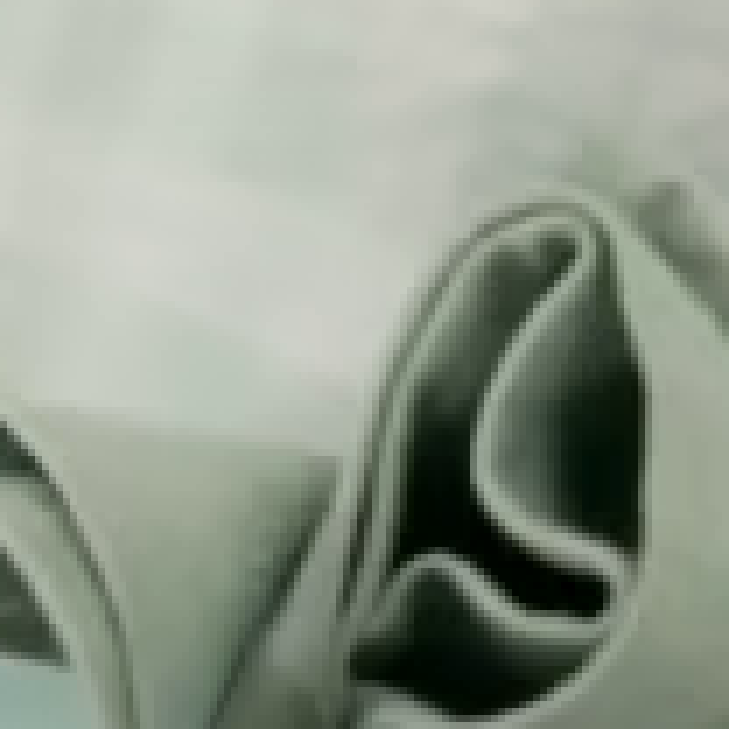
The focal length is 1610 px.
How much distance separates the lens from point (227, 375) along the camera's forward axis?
0.429m

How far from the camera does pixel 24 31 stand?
0.502 metres

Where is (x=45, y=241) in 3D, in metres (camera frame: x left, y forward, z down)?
(0.094, 0.479, -0.037)

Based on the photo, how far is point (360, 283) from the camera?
41.2cm

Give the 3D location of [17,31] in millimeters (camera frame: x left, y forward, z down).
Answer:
(107, 504, -102)

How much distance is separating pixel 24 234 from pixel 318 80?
10.9cm

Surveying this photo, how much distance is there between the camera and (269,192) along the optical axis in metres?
0.434

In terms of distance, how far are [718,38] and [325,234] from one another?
0.339 ft

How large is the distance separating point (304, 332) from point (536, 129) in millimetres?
75

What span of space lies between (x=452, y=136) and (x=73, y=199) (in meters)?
0.126

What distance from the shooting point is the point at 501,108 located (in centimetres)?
40.1

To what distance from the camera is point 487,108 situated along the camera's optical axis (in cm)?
40.3

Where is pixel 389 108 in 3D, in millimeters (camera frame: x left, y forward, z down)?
(-5, 419, -63)

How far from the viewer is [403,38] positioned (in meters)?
0.422

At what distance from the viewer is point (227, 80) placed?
45.1cm

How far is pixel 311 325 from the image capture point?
417mm

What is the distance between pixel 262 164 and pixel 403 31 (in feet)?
0.160

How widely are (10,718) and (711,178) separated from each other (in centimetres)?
24.1
